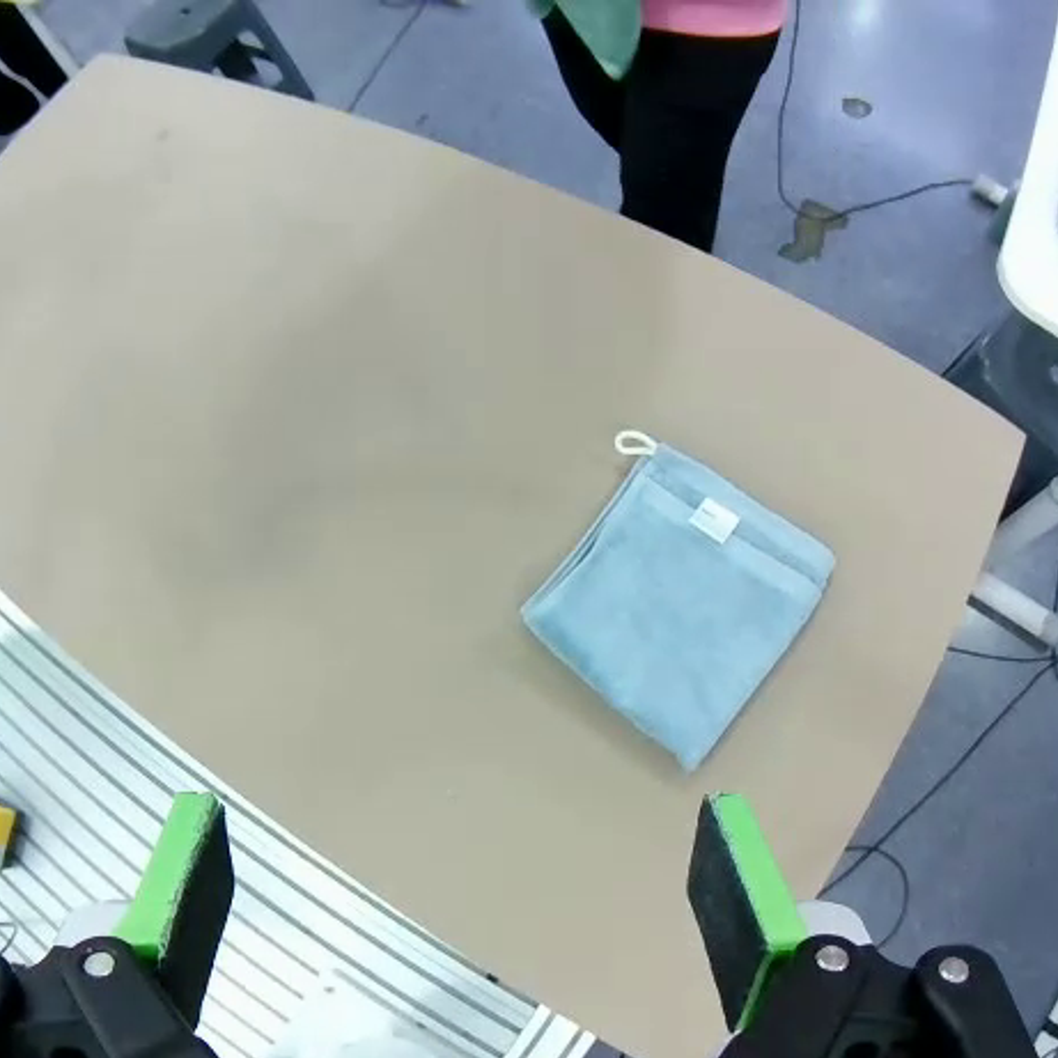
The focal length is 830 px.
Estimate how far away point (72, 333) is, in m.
0.765
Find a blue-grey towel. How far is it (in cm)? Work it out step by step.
Pixel: (678, 602)
Endpoints: (580, 541), (770, 666)
Size in the image = sqrt((770 - 580)^2 + (666 - 541)^2) = 227 px
Physical size ≈ 16.7 cm
Distance from the camera = focal length * physical size / size in the image = 830 * 16.7 / 227 = 61.1 cm
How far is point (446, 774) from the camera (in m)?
0.602
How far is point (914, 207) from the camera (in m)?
1.635
